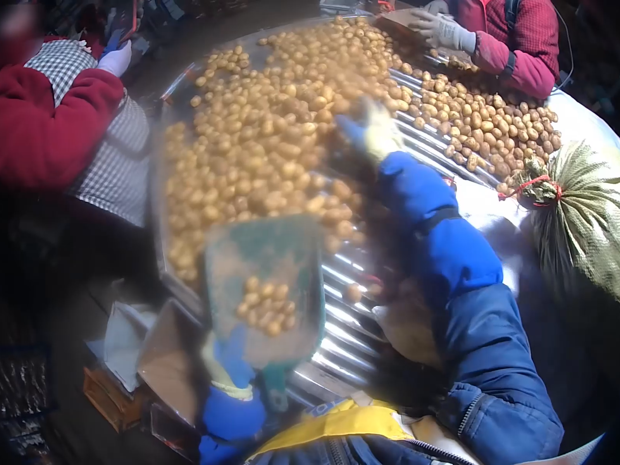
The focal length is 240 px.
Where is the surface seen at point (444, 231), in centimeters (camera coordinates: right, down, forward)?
(16.5, -0.1, 25.9)

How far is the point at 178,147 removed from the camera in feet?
1.642

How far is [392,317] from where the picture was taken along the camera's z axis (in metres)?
0.361

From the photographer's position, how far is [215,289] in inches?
14.39

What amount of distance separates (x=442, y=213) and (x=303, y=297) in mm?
249

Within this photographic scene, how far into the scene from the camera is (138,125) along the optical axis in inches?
18.37

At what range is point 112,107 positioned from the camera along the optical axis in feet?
0.969

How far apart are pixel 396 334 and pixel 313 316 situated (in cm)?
14.6

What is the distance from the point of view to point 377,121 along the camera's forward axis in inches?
15.27

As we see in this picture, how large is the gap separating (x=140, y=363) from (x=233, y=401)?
336 millimetres

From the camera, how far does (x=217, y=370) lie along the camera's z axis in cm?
30.3

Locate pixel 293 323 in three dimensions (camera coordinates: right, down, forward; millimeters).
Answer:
(-28, 151, 378)

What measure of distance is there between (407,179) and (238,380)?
1.284 feet

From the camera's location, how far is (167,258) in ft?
1.452

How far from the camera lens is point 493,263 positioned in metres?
0.219

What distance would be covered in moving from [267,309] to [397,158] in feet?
1.056

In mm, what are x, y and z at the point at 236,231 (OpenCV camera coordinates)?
(-117, -2, 371)
